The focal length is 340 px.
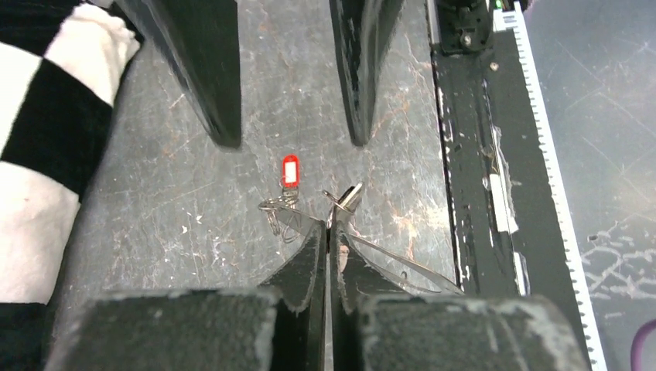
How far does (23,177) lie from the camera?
388mm

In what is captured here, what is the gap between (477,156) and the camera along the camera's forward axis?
1.371 ft

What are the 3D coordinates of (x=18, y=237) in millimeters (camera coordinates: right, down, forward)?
(-358, 58, 377)

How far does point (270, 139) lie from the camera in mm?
482

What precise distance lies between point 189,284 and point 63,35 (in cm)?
38.5

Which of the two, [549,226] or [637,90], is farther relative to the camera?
[637,90]

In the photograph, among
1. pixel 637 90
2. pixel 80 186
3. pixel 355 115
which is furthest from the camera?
pixel 80 186

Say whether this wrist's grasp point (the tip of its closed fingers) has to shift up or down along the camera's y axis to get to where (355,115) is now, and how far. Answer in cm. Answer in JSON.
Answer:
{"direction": "up", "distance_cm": 4.2}

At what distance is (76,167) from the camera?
46.1 centimetres

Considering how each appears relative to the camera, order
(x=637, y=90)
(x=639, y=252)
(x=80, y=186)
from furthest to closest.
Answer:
(x=80, y=186), (x=637, y=90), (x=639, y=252)

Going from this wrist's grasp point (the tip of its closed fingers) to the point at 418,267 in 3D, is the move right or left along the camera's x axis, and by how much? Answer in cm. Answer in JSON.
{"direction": "right", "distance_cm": 10.1}

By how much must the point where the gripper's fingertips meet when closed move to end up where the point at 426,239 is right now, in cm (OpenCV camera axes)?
(11.3, 4.4, 24.8)

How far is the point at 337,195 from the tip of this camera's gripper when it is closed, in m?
0.286

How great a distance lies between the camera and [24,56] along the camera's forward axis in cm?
41.8

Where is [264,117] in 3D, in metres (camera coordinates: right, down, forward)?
(-0.102, -0.103, 0.497)

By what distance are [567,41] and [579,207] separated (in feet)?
0.770

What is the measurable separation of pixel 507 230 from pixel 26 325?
562 mm

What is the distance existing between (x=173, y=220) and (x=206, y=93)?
0.401m

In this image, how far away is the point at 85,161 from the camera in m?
0.479

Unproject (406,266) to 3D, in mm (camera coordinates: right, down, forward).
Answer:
(86, 93, 390)

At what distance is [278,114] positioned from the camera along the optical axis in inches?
19.46

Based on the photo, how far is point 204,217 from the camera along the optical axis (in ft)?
1.507

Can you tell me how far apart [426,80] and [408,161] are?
12.5 cm

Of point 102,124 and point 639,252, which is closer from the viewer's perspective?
point 639,252

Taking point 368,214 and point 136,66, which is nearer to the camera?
point 368,214

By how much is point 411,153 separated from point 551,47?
24.3 centimetres

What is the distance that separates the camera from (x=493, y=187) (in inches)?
15.79
